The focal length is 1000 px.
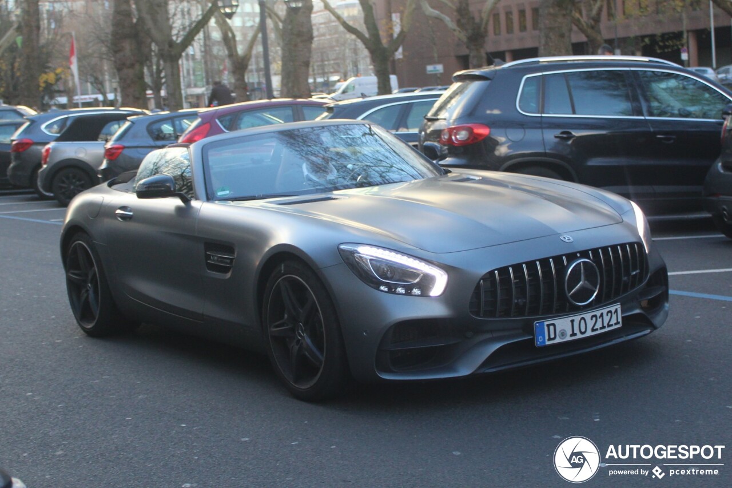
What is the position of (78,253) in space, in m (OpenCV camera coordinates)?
(-2.02, 0.06, 7.00)

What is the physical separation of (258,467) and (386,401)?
96 centimetres

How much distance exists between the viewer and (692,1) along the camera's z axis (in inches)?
1208

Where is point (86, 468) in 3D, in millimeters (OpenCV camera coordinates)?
(-1196, 962, 4273)

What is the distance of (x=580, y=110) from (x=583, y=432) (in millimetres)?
6163

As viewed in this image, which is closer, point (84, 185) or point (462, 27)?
point (84, 185)

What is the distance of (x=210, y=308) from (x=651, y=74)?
6.10 m

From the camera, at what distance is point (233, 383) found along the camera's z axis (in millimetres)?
5465

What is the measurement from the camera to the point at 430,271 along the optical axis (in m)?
4.48

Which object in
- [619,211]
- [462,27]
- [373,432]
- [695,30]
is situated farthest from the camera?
[695,30]

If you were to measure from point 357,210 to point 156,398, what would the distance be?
148cm

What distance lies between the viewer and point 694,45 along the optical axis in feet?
226

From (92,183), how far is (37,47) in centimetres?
2621

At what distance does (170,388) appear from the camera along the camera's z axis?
548cm

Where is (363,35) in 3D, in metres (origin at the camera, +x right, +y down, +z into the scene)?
(-0.10, -8.20, 39.34)

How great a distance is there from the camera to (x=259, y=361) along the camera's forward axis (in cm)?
592

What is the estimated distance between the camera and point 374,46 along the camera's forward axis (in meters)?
38.1

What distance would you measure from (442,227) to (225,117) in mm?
10030

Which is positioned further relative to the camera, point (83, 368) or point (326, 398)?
point (83, 368)

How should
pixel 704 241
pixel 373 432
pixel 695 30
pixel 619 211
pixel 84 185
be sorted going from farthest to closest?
1. pixel 695 30
2. pixel 84 185
3. pixel 704 241
4. pixel 619 211
5. pixel 373 432

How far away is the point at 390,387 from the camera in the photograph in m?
5.10

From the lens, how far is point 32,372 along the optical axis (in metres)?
6.07

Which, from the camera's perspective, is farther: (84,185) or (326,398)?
(84,185)
